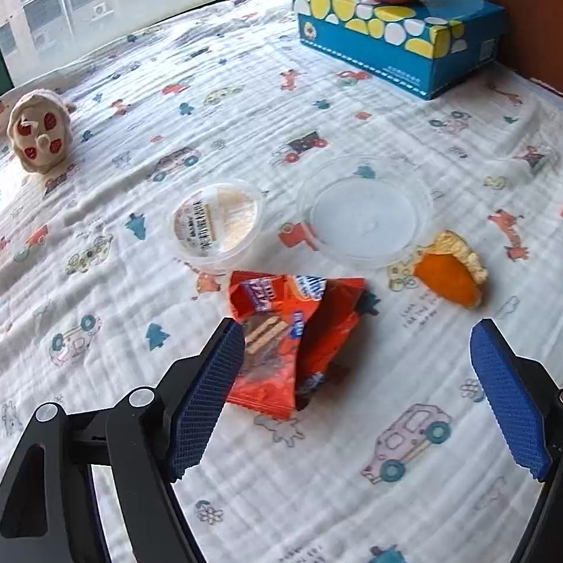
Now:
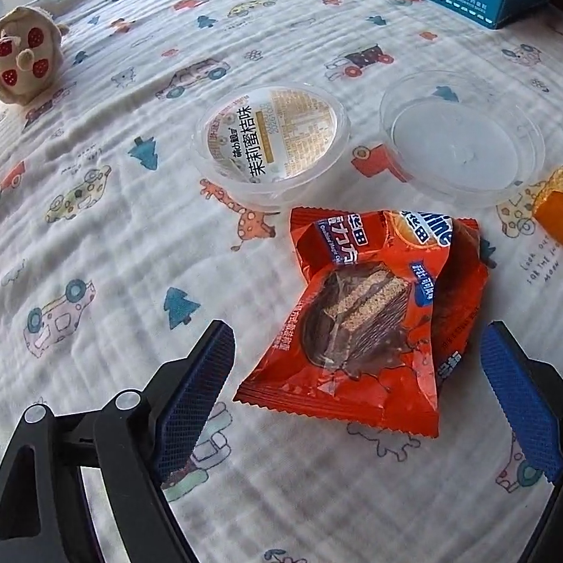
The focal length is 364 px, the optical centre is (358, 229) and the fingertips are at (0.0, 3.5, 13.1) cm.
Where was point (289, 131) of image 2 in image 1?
[227, 218]
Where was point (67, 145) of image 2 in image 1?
[80, 215]
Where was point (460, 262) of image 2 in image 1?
[334, 311]
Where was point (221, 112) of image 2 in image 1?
[183, 203]
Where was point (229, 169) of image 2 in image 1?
[186, 246]
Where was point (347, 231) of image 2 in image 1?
[262, 288]
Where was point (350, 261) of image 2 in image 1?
[265, 308]
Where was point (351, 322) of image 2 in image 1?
[252, 348]
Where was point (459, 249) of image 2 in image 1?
[335, 302]
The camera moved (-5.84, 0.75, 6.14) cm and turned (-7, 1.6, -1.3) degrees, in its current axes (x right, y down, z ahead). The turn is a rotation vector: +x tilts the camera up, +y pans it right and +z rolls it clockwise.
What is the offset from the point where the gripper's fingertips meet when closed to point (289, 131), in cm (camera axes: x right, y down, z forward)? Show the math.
In image 1: (227, 218)
Lens distortion: too large to triangulate
Depth by eye ~ 15.3 cm
Right of the camera ~ -3.0 cm
Down from the camera ~ -4.3 cm
From the fingertips = (right, down, depth) - fingertips = (-3.0, -4.3, 15.3) - (0.0, 3.5, 13.1) = (-3.0, -7.8, 2.2) cm
Between the fingers? no
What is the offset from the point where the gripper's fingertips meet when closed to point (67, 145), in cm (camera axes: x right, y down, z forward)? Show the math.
In image 1: (80, 215)
Lens distortion: too large to triangulate
Depth by eye ~ 17.7 cm
Right of the camera ~ -19.1 cm
Down from the camera ~ -5.5 cm
From the fingertips = (right, down, depth) - fingertips = (-19.1, -5.5, 17.7) - (0.0, 3.5, 13.1) = (-19.1, -9.0, 4.6) cm
Between the fingers? no
